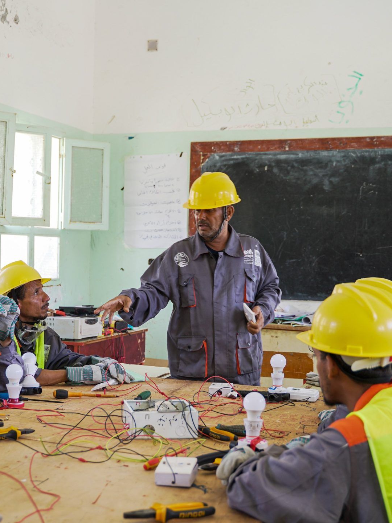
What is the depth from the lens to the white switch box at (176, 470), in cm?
176.0
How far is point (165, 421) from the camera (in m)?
2.320
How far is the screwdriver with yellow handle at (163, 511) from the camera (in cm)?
154.4
